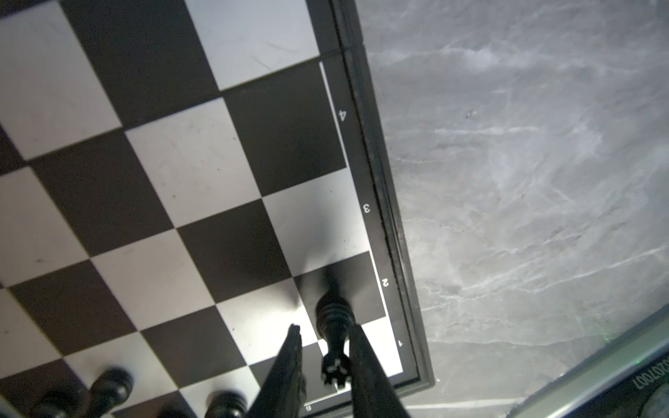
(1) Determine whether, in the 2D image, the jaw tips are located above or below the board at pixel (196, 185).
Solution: below
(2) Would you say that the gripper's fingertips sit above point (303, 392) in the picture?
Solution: yes
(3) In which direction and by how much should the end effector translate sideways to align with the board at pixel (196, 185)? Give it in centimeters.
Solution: 4.8 cm to the left
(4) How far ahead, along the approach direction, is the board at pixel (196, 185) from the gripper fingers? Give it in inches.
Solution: around 0.8 in
